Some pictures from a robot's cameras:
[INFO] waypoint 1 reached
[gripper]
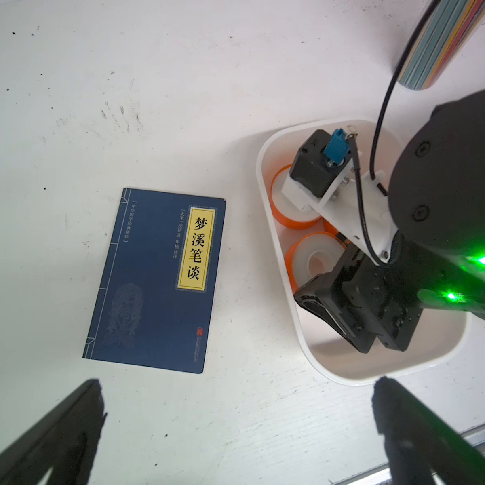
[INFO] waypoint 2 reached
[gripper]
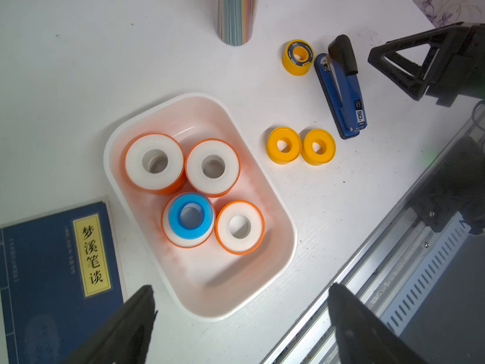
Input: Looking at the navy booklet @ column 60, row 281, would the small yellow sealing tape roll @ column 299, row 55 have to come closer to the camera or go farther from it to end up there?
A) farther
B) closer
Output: B
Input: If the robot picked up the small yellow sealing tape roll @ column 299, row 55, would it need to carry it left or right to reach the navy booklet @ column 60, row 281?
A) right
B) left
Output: B
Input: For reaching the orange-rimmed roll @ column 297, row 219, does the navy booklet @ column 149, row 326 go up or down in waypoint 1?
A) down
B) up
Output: B
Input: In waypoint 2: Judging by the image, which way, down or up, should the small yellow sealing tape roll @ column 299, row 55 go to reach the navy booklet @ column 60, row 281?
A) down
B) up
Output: A
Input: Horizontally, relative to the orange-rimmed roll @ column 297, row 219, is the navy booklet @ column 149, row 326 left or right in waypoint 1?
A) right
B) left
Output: B
